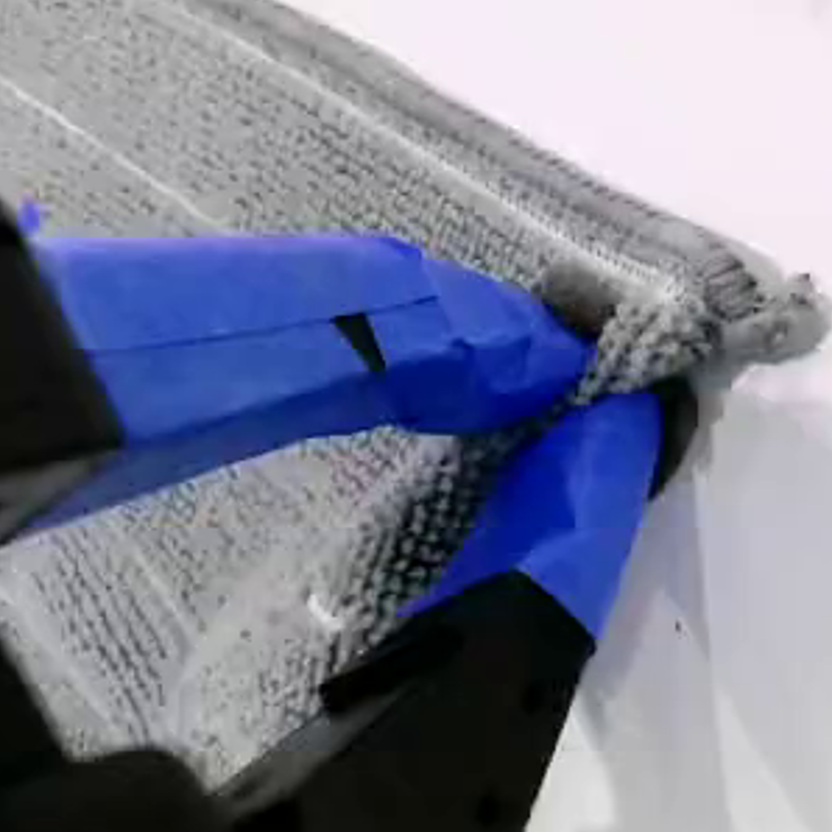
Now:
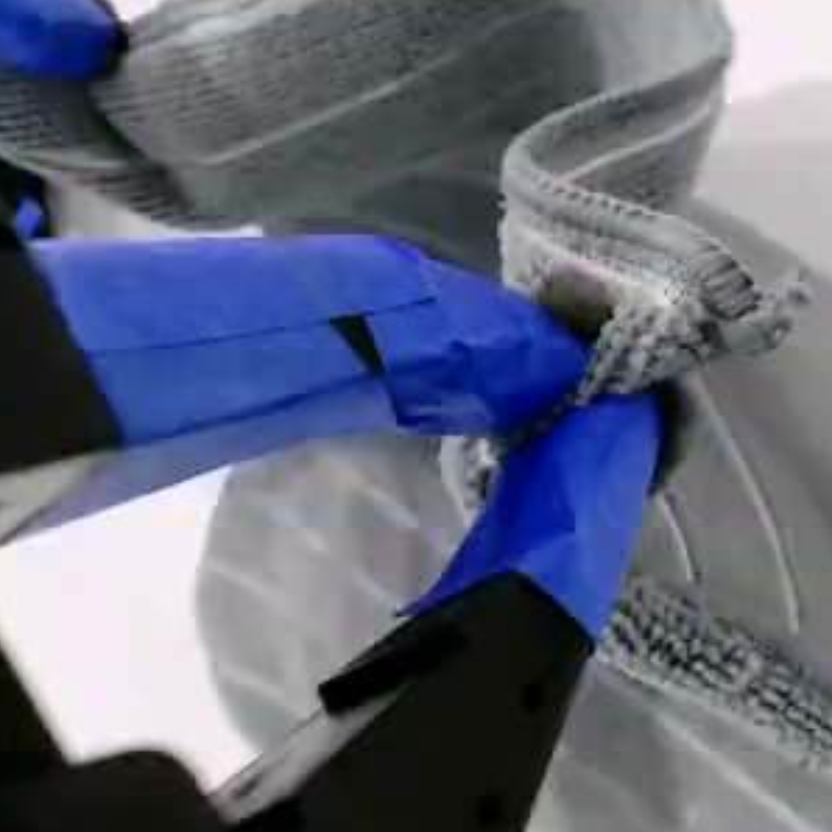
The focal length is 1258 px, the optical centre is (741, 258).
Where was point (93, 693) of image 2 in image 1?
out of view
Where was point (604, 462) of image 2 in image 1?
on the gripper
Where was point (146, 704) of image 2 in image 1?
out of view
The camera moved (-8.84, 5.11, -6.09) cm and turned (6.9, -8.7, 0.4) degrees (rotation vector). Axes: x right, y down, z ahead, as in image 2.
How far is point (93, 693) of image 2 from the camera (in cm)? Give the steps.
In image 1: out of view, so can't triangulate
Depth ≈ 45.2 cm
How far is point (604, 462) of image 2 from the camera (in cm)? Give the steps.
In image 1: it moves with the camera, so can't triangulate
Depth ≈ 11.9 cm
